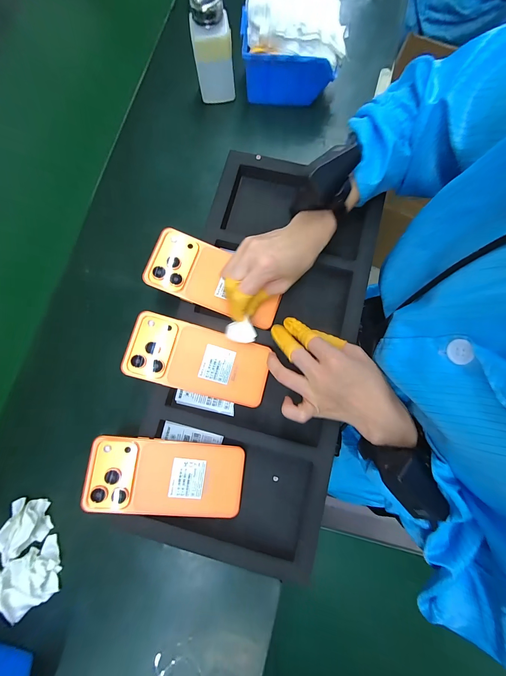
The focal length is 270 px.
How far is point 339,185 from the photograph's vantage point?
27.6 centimetres

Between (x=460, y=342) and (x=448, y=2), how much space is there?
102.7 centimetres

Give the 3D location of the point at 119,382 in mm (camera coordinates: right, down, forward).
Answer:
(-170, 59, 346)

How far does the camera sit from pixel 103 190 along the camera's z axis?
1.310ft

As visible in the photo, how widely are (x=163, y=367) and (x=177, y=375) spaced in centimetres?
1.8

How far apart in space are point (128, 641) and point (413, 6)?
1378mm

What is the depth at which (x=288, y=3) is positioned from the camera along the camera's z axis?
1.157 feet

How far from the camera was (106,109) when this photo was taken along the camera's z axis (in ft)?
2.877

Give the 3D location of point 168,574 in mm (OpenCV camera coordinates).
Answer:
(-106, 298, 330)

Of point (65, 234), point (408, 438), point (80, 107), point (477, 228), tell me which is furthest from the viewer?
point (80, 107)

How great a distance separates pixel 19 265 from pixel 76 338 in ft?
1.652

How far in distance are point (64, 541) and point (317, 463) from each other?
1.015 ft

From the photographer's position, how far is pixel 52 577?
0.295m

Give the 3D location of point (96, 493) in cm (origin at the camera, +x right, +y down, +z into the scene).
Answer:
(-16.2, 16.2, 27.8)

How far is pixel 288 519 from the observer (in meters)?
0.291

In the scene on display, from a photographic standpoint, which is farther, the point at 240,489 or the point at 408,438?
the point at 240,489

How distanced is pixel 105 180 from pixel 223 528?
48.1 centimetres

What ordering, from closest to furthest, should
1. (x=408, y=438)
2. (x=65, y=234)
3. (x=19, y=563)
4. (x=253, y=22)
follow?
(x=408, y=438) < (x=19, y=563) < (x=253, y=22) < (x=65, y=234)

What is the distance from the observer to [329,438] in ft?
1.006

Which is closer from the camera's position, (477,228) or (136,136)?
(477,228)

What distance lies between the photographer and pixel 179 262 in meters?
0.330

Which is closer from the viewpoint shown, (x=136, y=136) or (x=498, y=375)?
(x=498, y=375)

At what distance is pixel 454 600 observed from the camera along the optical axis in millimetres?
241
